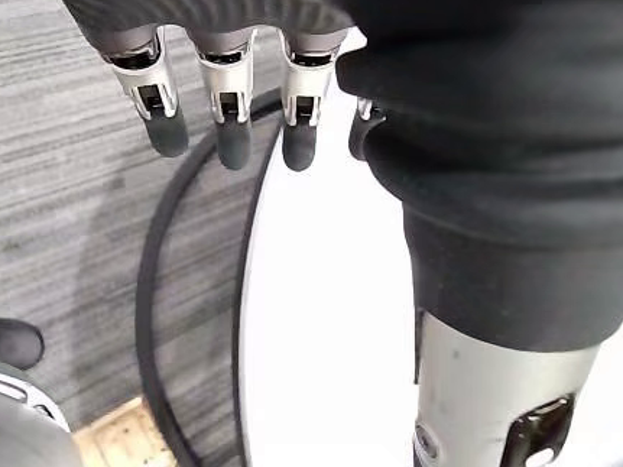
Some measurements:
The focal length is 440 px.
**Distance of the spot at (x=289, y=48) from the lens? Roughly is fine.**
14 cm

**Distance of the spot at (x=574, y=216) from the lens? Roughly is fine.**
6 cm

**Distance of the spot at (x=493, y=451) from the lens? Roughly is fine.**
8 cm

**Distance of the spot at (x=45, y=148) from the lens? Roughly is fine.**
53 cm

